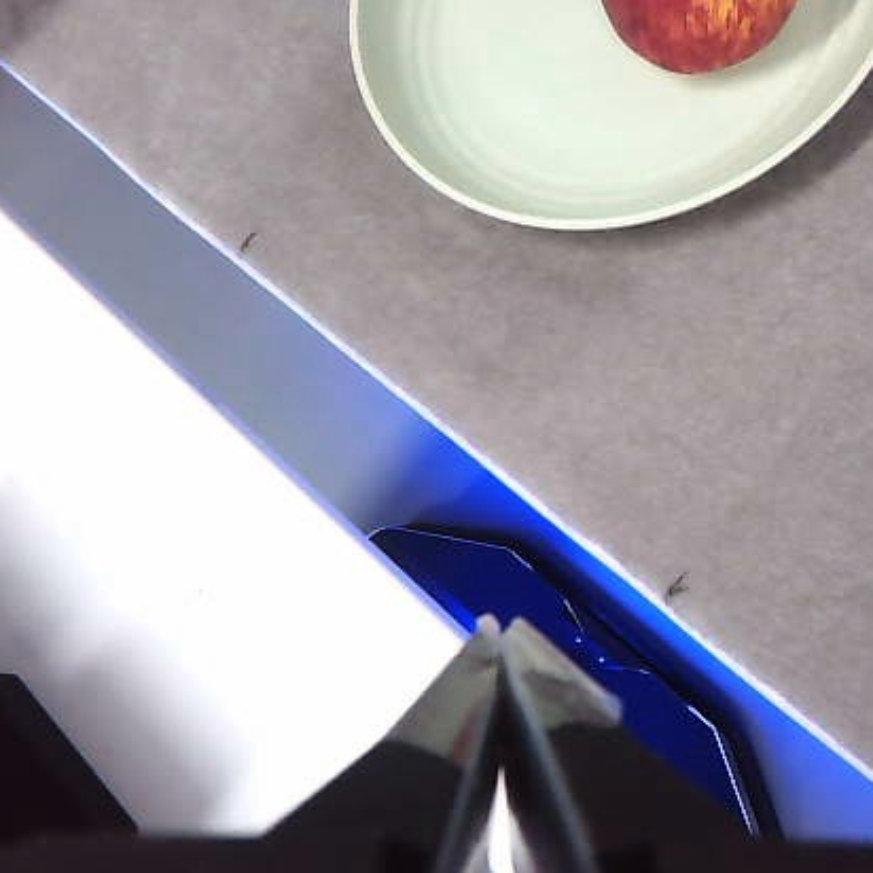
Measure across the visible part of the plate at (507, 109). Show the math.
Actual size ≈ 17.3 cm
Edge pixels: (363, 96), (850, 96)
Apparent size = 850 - 363 = 487 px
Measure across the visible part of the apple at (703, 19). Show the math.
Actual size ≈ 5.8 cm
Edge pixels: (609, 19), (789, 19)
Apparent size = 789 - 609 = 180 px
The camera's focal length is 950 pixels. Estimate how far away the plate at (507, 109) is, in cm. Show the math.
Depth = focal length * actual size / apparent size = 950 * 17.3 / 487 = 33.7 cm
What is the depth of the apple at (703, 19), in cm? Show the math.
Depth = focal length * actual size / apparent size = 950 * 5.8 / 180 = 30.6 cm
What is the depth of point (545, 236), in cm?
35.3
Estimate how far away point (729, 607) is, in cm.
30.5
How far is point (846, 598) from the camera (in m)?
0.296
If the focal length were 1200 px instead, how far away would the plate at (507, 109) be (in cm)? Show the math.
Depth = focal length * actual size / apparent size = 1200 * 17.3 / 487 = 42.6 cm
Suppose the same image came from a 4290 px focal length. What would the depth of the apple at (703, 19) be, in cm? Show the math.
Depth = focal length * actual size / apparent size = 4290 * 5.8 / 180 = 138.2 cm
